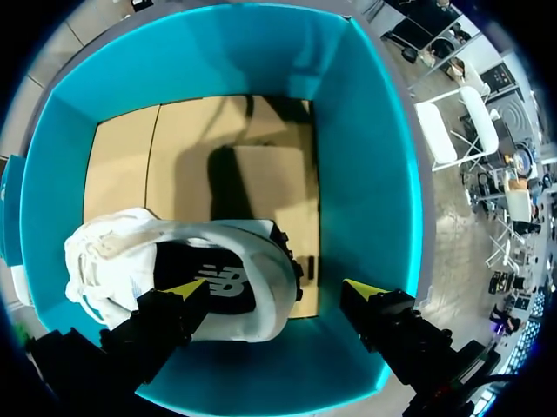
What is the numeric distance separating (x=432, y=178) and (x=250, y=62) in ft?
1.129

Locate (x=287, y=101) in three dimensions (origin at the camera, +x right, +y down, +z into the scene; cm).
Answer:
(1.4, -14.8, 21.2)

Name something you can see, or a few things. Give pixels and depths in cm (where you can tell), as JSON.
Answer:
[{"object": "beige shoe", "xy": [104, 261]}, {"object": "dark insole", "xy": [228, 287], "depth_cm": 14.8}]

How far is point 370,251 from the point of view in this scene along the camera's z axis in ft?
0.367

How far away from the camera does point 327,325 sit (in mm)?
171

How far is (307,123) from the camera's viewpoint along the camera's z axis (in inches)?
8.39

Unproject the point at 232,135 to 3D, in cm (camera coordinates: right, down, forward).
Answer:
(-5.3, -9.2, 20.2)

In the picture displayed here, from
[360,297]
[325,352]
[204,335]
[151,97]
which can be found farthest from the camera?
[151,97]

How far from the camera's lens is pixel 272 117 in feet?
0.684

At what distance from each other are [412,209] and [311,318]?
18.2 cm

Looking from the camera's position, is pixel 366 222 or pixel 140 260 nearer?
pixel 140 260

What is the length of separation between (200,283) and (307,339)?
0.430ft

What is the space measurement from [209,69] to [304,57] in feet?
0.337

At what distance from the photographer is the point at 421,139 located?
245 millimetres

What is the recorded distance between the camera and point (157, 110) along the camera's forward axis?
19.0 centimetres

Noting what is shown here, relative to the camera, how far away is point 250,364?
0.114 meters

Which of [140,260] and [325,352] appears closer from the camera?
[140,260]

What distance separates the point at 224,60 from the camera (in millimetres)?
137
